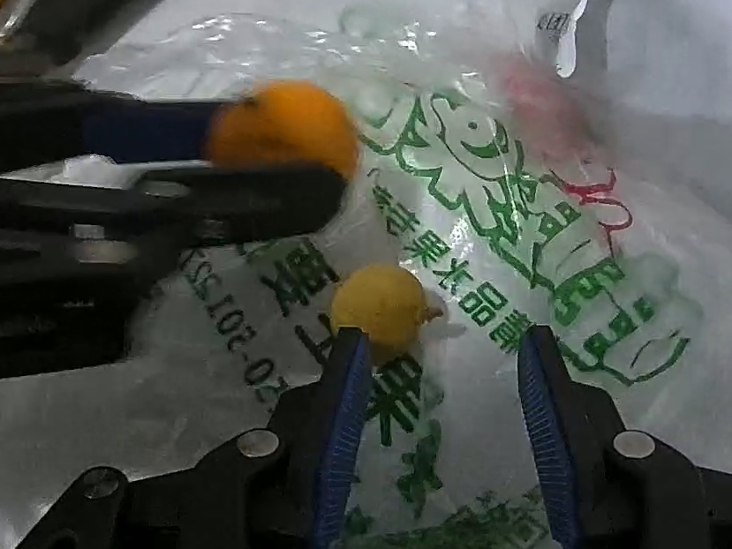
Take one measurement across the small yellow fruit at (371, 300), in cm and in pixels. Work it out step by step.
Physical size: about 2.3 cm
Edge pixels: (346, 278), (415, 339)
Size in the image = sqrt((415 - 346)^2 + (339 - 278)^2) = 92 px
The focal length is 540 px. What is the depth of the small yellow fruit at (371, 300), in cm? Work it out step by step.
Distance = focal length * physical size / size in the image = 540 * 2.3 / 92 = 13.5 cm
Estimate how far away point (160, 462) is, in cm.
12.9
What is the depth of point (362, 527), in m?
0.113
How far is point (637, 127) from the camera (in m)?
0.135
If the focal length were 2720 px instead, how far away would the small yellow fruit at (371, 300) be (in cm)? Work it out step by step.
Distance = focal length * physical size / size in the image = 2720 * 2.3 / 92 = 68.0 cm
